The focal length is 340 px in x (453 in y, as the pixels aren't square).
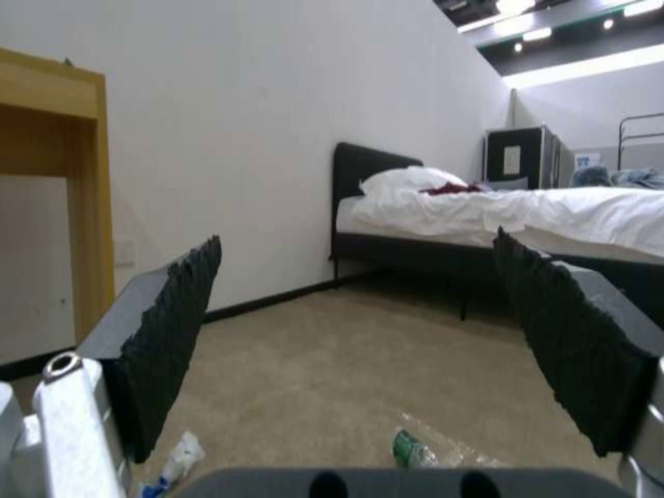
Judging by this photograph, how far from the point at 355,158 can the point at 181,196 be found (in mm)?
1380

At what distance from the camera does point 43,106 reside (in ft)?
3.089

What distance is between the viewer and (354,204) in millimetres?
2427

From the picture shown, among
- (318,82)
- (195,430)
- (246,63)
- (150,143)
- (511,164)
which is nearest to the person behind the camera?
(195,430)

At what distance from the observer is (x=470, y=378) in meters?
1.292

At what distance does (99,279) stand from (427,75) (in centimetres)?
340.0

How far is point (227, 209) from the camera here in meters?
1.875

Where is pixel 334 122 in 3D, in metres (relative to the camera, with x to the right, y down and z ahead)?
(0.009, -0.698, 2.510)

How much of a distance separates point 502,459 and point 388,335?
83.6 cm

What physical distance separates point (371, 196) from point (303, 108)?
0.644 metres

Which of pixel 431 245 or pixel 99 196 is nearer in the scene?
pixel 99 196

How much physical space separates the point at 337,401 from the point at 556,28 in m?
7.686

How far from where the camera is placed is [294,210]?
225.5 centimetres

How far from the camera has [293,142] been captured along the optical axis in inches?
87.46

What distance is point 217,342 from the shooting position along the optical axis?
1.588 m

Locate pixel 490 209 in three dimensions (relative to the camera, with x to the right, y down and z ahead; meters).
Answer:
(0.850, -0.156, 1.814)

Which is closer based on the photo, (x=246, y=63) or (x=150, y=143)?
(x=150, y=143)

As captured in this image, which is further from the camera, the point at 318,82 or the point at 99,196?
the point at 318,82

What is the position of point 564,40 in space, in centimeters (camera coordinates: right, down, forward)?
(436.1, -293.6, 632.8)

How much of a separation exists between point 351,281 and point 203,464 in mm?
1987

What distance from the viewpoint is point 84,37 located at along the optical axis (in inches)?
53.31

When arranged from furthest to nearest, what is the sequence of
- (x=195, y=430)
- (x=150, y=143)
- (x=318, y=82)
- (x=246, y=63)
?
(x=318, y=82) > (x=246, y=63) > (x=150, y=143) > (x=195, y=430)

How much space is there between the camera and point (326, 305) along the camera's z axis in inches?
84.86
